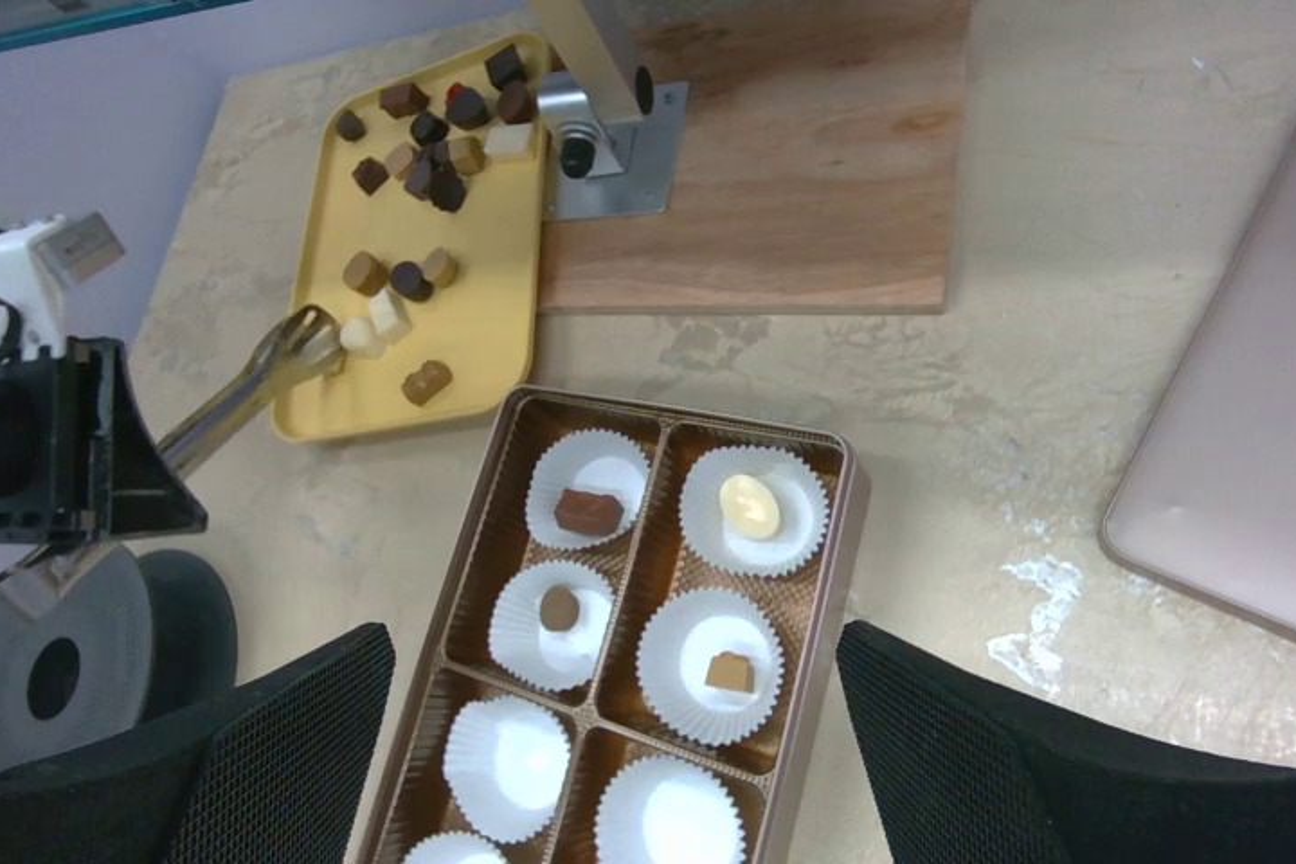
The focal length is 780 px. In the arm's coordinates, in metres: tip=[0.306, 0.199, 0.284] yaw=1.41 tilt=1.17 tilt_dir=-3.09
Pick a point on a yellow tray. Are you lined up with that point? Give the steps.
Yellow tray: pixel (472, 324)
Where the gripper would land if it went straight down: (863, 707)
Error right in the image ≈ -0.224 m
Error up in the image ≈ 0.252 m
Image right, in the arm's axes = (cos(yaw), sin(yaw)) = (cos(1.41), sin(1.41)) = (0.160, 0.987)
Image up, in the arm's axes = (-sin(yaw), cos(yaw)) = (-0.987, 0.160)
Move = error right · image right + error up · image up = -0.224 · (0.160, 0.987) + 0.252 · (-0.987, 0.160) = (-0.285, -0.181) m
Goal = tip + move = (0.306, 0.199) + (-0.285, -0.181) = (0.021, 0.018) m
Length of the move = √((-0.285)² + (-0.181)²) = 0.338 m
Lined up (within 0.02 m)? 0.338 ≥ 0.02, so no
